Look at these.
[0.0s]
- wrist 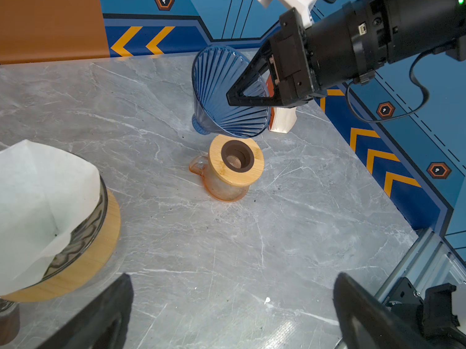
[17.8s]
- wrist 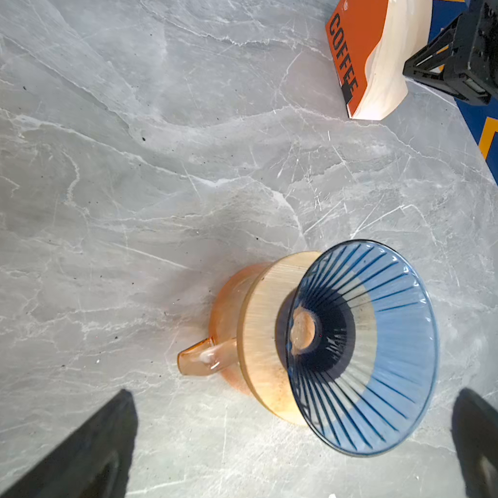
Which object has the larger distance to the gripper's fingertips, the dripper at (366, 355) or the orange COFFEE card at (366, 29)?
orange COFFEE card

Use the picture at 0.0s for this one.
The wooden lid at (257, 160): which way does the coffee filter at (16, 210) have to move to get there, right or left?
right

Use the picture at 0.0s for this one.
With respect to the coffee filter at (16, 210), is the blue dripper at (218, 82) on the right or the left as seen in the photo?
right

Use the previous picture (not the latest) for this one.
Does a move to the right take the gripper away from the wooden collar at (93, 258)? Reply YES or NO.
YES.

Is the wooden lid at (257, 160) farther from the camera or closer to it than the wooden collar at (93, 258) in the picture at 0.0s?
farther

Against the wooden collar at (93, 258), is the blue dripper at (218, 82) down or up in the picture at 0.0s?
up

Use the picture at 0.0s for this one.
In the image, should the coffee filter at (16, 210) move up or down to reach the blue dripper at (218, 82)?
up

